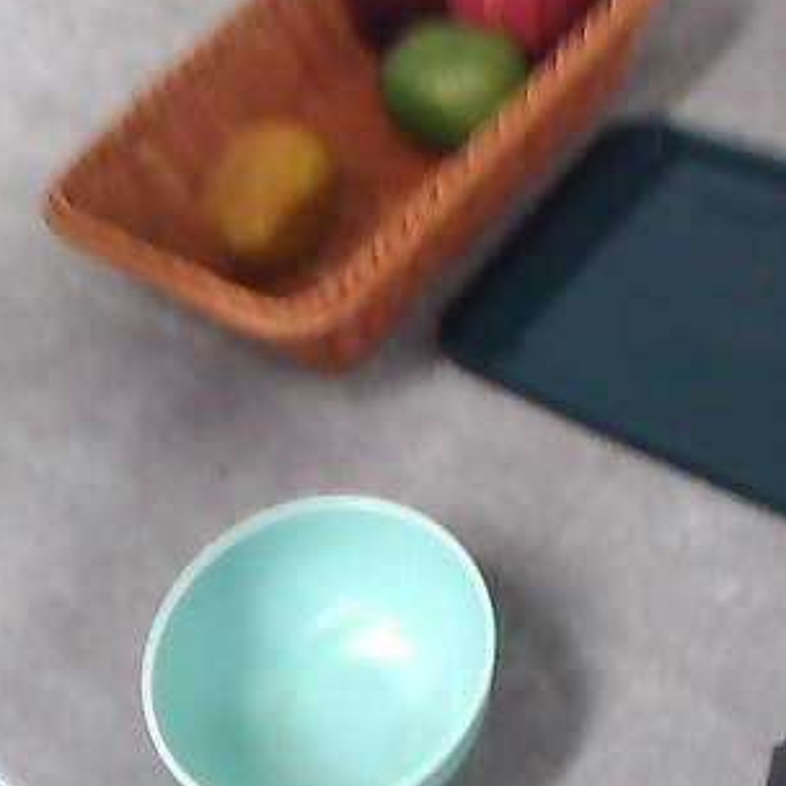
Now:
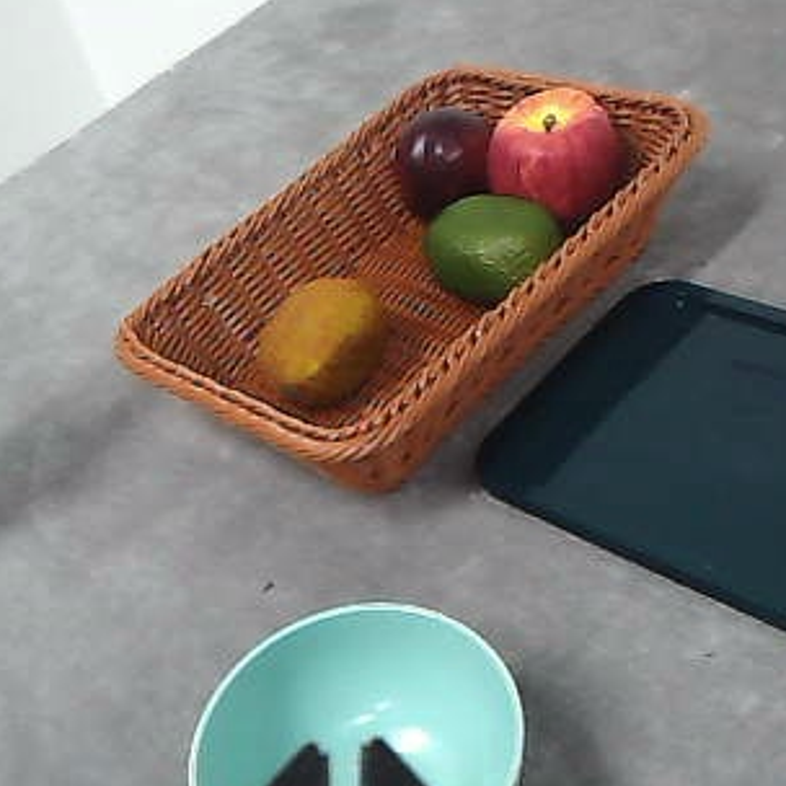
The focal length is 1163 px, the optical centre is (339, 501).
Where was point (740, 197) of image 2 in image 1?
[721, 20]
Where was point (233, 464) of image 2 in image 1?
[180, 338]
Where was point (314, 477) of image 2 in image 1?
[267, 353]
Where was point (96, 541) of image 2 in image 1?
[37, 428]
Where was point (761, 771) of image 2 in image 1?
[741, 662]
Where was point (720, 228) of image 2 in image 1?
[699, 57]
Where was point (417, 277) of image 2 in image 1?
[370, 121]
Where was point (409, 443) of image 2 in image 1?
[369, 313]
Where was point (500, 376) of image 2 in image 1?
[463, 234]
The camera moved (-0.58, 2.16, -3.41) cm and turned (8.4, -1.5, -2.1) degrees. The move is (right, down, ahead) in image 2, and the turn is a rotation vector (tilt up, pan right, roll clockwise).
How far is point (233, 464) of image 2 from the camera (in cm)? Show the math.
In image 1: (180, 338)
Lens distortion: small
Corrected for the turn = (180, 338) rotated by (-8.4, 1.5, 2.1) degrees = (215, 505)
Parallax in y = 505 - 464 = 41 px
Pixels from centre = 505 - 501 = 4 px
Depth = (focal length * move down - pixels from centre * move ahead) / parallax = (1163 * 2.16 - 4 * (-3.41)) / 41 = (2512.08 - (-13.64)) / 41 = 2525.72 / 41 = 61.6 cm
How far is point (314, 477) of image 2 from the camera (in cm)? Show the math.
In image 1: (267, 353)
Lens distortion: small
Corrected for the turn = (267, 353) rotated by (-8.4, 1.5, 2.1) degrees = (300, 522)
Parallax in y = 522 - 477 = 45 px
Pixels from centre = 522 - 501 = 21 px
Depth = (focal length * move down - pixels from centre * move ahead) / parallax = (1163 * 2.16 - 21 * (-3.41)) / 45 = (2512.08 - (-71.61)) / 45 = 2583.69 / 45 = 57.4 cm
